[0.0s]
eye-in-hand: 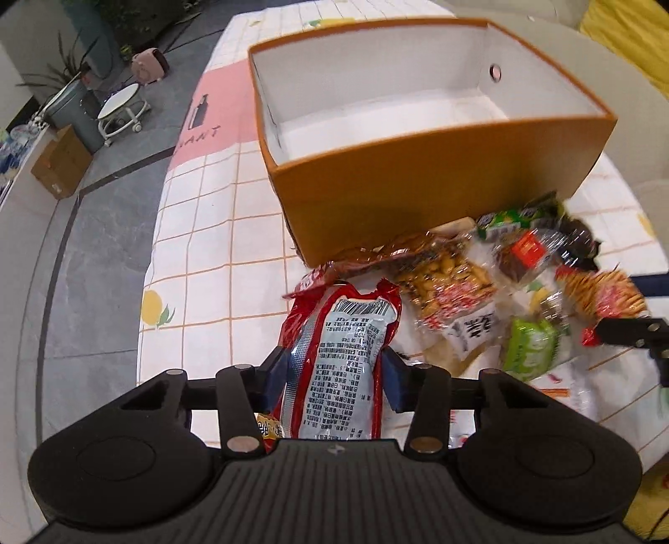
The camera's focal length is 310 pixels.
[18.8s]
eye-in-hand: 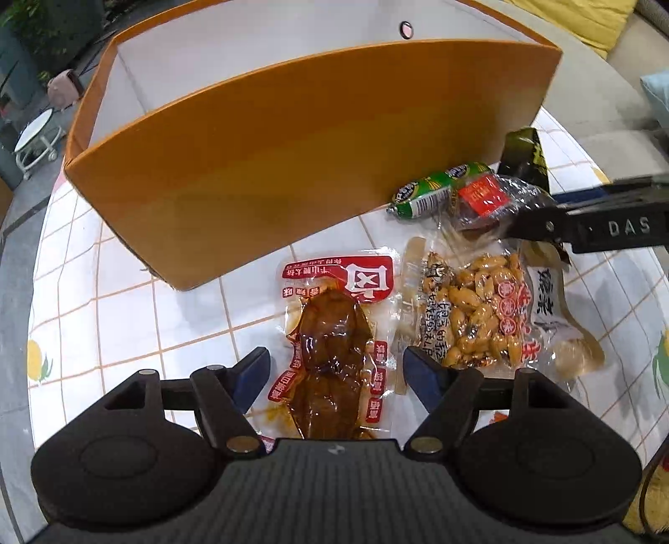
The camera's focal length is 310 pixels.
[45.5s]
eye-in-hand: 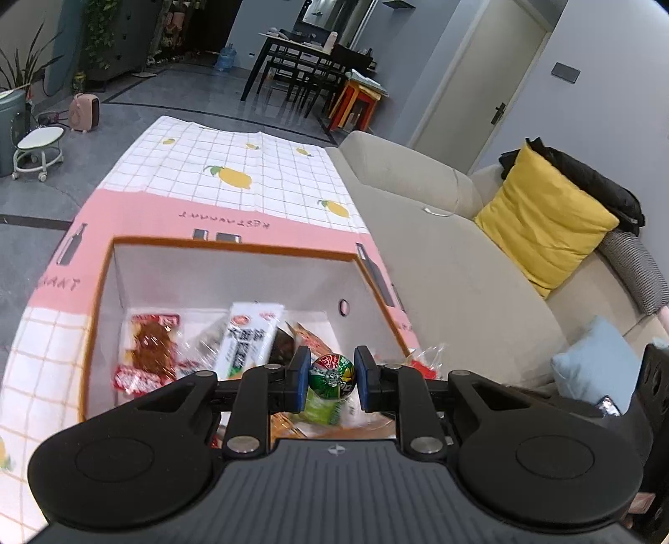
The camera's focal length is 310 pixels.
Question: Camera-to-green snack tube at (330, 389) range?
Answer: 5.0 in

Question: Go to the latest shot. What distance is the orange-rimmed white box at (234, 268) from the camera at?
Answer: 13.6 in

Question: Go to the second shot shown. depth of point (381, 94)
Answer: 4.8 in

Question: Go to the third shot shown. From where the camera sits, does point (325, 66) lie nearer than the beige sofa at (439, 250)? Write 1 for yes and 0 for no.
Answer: 0

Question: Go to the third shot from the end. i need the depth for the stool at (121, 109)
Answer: 40.8 in

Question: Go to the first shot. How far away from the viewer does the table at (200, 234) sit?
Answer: 11.4 in

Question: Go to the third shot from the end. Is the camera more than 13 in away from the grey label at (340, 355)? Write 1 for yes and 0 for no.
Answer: 0

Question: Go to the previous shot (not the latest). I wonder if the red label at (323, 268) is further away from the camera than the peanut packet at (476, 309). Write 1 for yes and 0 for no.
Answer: 1

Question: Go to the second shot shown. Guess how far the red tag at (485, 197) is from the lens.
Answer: 6.2 in

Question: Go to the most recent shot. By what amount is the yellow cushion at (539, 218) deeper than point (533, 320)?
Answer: 5.8 in

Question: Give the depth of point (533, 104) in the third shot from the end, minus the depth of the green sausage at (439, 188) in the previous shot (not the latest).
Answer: 3.1 in

